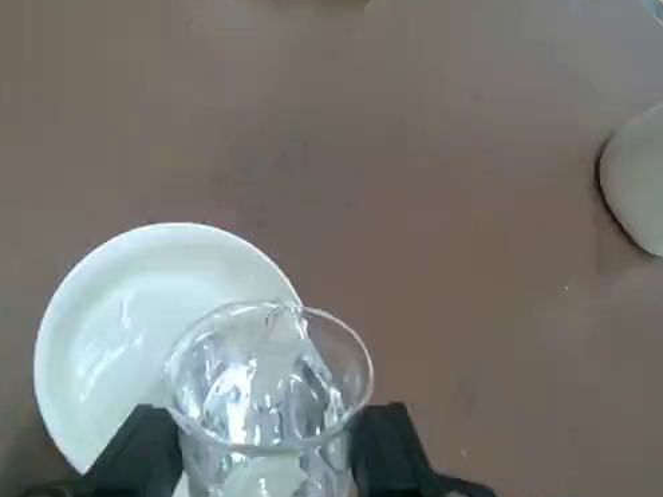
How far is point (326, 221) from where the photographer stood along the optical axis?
1.076ft

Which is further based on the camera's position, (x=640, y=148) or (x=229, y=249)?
(x=640, y=148)

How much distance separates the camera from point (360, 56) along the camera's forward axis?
0.382 meters

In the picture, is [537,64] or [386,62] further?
[537,64]

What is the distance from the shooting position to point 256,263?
9.73 inches

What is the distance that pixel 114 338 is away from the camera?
0.801 ft

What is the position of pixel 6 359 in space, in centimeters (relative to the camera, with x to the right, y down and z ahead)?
(-14.7, 5.0, 22.4)

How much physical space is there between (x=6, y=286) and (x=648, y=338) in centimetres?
48.2

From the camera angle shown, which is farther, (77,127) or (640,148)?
(640,148)

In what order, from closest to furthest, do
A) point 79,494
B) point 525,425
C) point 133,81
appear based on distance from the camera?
1. point 79,494
2. point 133,81
3. point 525,425

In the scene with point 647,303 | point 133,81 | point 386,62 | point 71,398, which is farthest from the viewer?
point 647,303

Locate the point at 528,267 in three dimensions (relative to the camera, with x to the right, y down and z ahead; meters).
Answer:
(0.151, 0.015, 0.406)

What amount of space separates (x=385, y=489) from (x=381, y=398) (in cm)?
21.1

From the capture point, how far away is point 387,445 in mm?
120

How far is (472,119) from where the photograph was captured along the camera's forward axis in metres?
0.422

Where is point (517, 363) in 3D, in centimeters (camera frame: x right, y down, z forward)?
(13.2, 8.2, 37.3)

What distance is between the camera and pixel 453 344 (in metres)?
0.349

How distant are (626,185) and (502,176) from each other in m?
0.121

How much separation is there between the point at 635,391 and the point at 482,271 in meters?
0.174

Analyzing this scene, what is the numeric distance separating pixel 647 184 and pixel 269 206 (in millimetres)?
325

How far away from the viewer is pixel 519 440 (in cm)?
35.4

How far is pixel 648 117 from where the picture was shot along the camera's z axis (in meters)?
0.456

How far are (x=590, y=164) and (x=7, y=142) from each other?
0.460 m
